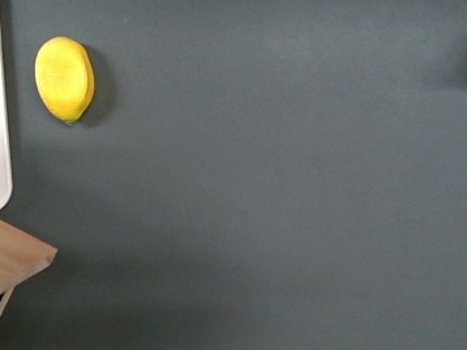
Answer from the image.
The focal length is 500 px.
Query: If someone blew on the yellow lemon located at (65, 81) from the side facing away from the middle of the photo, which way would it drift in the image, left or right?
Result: right
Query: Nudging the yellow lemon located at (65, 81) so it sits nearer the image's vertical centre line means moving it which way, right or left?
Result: right
